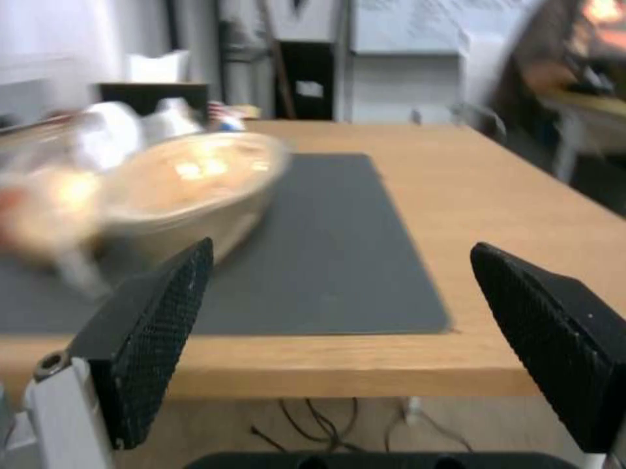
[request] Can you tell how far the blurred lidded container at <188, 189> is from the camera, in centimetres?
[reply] 35.5 centimetres
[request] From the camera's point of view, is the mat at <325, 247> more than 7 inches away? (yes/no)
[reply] yes
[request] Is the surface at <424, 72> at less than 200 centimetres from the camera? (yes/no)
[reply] no
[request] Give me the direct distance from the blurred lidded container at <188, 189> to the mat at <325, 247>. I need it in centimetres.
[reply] 16.3 centimetres
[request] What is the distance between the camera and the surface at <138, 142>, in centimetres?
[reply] 42.7 centimetres
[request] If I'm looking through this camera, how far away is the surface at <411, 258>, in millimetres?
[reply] 314 millimetres
